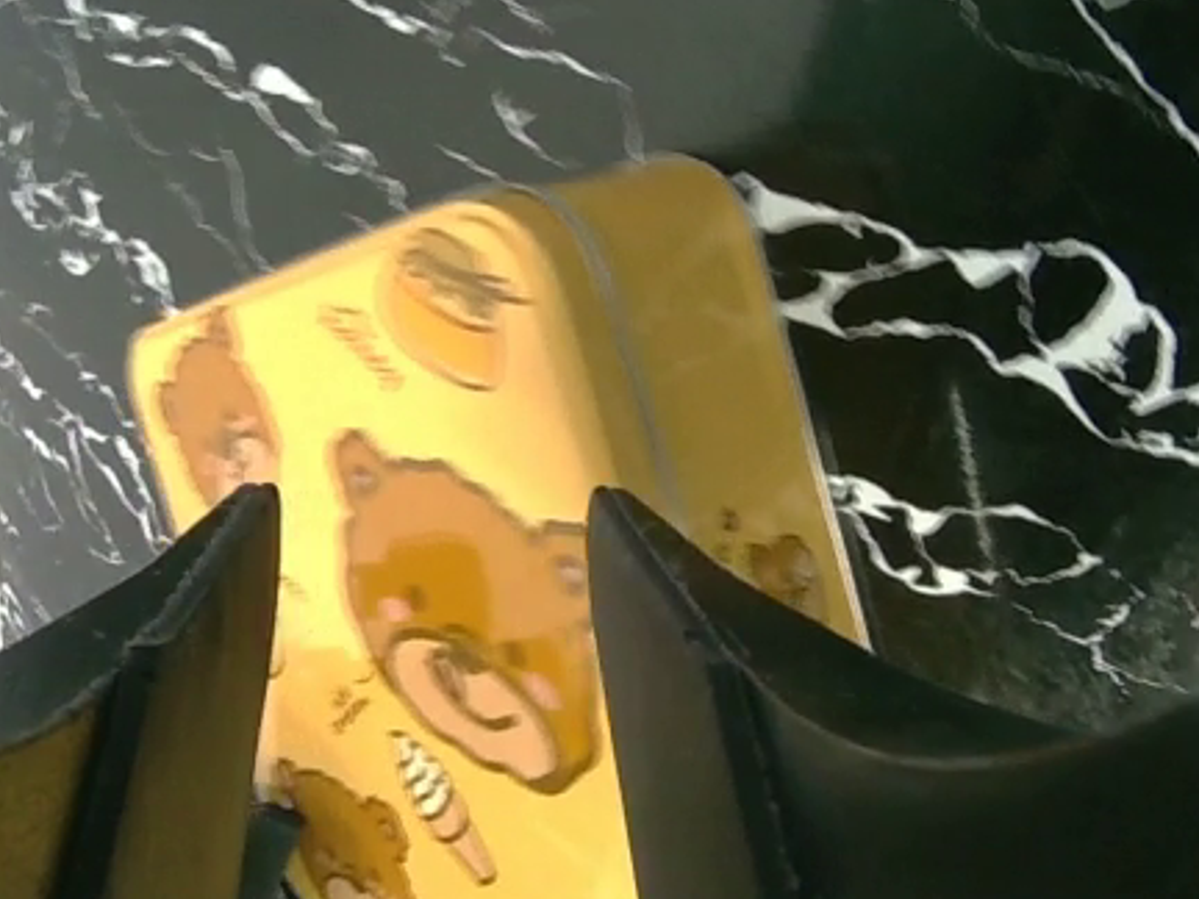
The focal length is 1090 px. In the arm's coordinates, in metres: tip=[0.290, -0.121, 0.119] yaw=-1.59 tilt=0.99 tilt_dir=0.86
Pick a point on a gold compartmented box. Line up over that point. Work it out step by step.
Gold compartmented box: at (517, 348)
Going straight down, the gripper lands at: (835, 366)
Offset right in the image ~ -0.024 m
Offset up in the image ~ 0.011 m
Image right, in the arm's axes = (cos(yaw), sin(yaw)) = (cos(-1.59), sin(-1.59)) = (-0.019, -1.000)
Image up, in the arm's axes = (-sin(yaw), cos(yaw)) = (1.000, -0.019)
Move = offset right * image right + offset up * image up = -0.024 * (-0.019, -1.000) + 0.011 * (1.000, -0.019) = (0.011, 0.024) m
Goal = tip + move = (0.290, -0.121) + (0.011, 0.024) = (0.301, -0.097) m
Length of the move = sqrt(0.011**2 + 0.024**2) = 0.026 m
Lined up to begin with (within 0.02 m)? 0.026 >= 0.02, so no
